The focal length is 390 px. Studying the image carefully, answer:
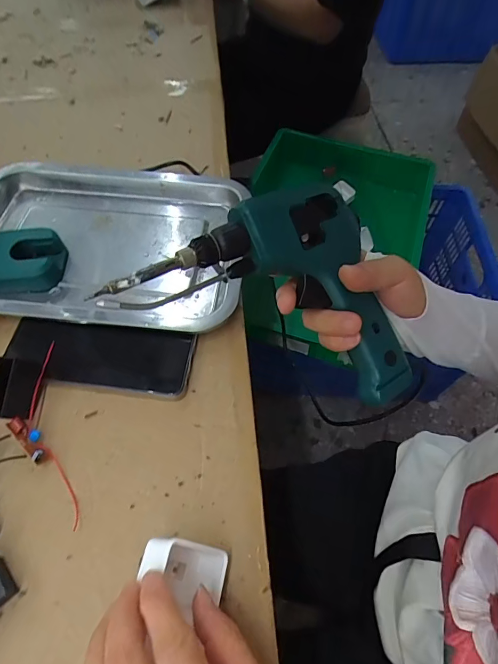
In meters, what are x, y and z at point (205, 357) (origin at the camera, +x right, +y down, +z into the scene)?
(-0.041, 0.024, 0.361)

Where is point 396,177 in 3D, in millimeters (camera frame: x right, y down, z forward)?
(395, -415, 1049)

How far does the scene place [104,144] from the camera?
525 mm

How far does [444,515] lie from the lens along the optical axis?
326 millimetres

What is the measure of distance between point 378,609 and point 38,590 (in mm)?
303

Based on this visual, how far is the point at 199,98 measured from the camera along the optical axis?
1.840ft

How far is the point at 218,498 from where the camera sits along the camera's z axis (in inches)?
11.83

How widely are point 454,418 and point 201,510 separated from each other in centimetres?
106.8

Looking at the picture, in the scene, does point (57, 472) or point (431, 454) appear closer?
point (57, 472)

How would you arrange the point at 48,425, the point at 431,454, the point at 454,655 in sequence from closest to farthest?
the point at 454,655, the point at 48,425, the point at 431,454

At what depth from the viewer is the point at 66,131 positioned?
535mm

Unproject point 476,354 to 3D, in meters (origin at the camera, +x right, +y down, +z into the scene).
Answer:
(0.190, 0.019, 0.327)

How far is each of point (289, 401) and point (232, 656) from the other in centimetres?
98.0

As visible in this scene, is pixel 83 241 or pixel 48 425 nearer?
pixel 48 425

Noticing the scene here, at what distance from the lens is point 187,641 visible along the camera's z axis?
192 mm

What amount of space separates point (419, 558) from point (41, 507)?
0.317m

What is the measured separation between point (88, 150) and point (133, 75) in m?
0.172

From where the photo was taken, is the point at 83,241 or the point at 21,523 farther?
the point at 83,241

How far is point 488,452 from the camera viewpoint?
28.5 cm

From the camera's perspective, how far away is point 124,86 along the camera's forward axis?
22.91 inches

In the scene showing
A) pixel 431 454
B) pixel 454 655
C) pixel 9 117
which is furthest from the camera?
pixel 9 117

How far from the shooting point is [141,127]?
1.802 feet

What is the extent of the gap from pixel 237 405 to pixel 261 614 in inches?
5.88
